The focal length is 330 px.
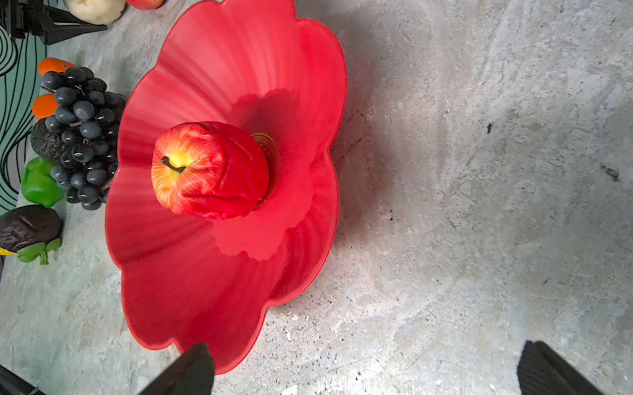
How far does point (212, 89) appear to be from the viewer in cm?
30.6

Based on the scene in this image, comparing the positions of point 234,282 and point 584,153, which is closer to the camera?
point 584,153

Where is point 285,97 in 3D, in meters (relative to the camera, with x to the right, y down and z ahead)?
(-0.024, -0.077, 0.272)

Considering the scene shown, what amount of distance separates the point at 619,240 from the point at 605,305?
0.093 ft

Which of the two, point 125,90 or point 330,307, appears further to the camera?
point 125,90

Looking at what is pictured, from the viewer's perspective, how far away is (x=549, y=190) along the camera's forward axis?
156 millimetres

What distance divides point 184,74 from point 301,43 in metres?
0.134

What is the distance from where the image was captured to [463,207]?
18.1cm

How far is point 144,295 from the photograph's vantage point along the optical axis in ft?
0.912

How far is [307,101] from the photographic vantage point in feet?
0.827

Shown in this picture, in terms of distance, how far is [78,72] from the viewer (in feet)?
1.311

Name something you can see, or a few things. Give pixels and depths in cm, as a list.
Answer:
- pear (89, 1): 44.8 cm
- avocado (25, 227): 46.4 cm
- apple (210, 171): 22.3 cm
- bowl (236, 47): 28.5 cm
- grapes (86, 130): 39.4 cm

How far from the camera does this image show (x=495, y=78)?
17.7 centimetres

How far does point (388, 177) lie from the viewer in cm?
21.0

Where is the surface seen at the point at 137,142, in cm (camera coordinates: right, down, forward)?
(-15.9, -4.8, 32.2)

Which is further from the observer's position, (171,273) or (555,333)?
(171,273)

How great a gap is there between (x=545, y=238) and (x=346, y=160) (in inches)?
4.99

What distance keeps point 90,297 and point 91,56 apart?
0.335 metres
